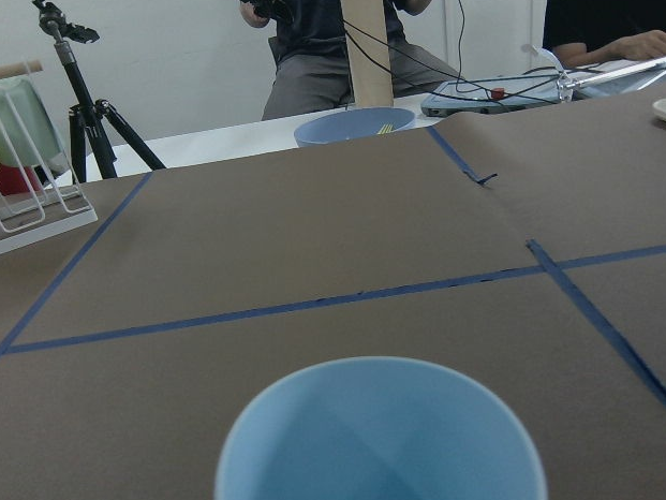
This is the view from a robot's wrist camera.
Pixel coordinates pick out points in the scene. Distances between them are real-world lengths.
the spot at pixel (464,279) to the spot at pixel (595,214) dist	14cm
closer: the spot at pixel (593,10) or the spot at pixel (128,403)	The spot at pixel (128,403)
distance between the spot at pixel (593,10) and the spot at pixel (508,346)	167cm
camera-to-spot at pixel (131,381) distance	31cm
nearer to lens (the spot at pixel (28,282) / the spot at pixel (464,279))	The spot at pixel (464,279)
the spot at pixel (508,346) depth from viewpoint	29cm
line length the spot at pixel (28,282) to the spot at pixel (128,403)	24cm
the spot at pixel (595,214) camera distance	41cm
